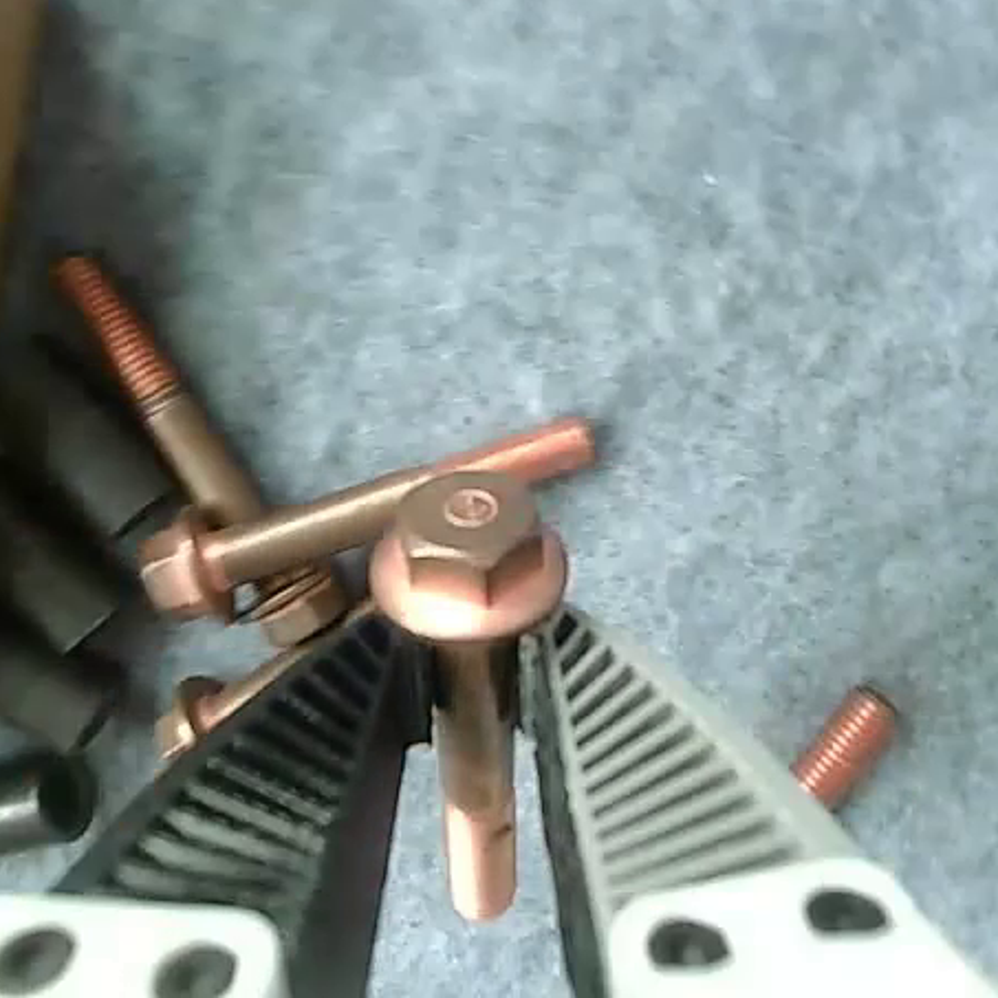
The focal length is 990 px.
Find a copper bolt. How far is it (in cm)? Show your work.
Location: (831, 767)
Opposite edges: (824, 727), (875, 766)
Size in pixels = sqrt((875 - 824)^2 + (766 - 727)^2) = 64 px
Real size: about 1.1 cm
Depth = focal length * real size / size in pixels = 990 * 1.1 / 64 = 17.0 cm
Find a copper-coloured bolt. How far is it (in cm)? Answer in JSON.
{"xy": [465, 569], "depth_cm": 10.5}
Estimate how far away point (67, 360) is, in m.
0.171
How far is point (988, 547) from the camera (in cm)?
16.5
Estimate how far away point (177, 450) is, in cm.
16.7
